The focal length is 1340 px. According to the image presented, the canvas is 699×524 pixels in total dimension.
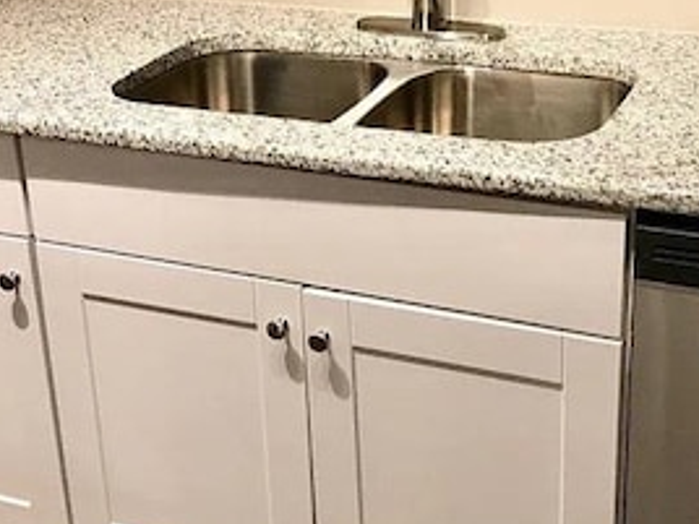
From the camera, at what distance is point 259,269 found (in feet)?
6.25

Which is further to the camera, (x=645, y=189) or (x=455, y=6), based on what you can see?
(x=455, y=6)

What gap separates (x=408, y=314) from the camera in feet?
5.99

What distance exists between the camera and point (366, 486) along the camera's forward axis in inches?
78.1

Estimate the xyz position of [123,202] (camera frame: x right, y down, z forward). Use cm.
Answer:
(-33, -9, 196)

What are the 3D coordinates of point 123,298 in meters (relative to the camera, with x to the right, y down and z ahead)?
(-0.34, 0.06, 2.03)

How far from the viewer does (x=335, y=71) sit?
7.42ft

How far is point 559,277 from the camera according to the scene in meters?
1.71

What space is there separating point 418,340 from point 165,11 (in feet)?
3.11

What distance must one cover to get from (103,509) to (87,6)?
3.06 feet

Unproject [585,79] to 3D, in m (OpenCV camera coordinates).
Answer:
(0.37, -0.29, 2.10)

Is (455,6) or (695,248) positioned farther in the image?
(455,6)

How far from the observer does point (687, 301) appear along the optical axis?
163 cm

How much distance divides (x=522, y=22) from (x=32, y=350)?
3.21 ft

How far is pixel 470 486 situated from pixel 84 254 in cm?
67

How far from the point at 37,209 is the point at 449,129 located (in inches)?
26.5

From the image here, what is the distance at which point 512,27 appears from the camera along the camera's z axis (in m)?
2.26

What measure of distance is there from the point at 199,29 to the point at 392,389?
0.80m

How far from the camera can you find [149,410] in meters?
2.10

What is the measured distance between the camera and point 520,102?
217 cm

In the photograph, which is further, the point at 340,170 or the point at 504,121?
the point at 504,121
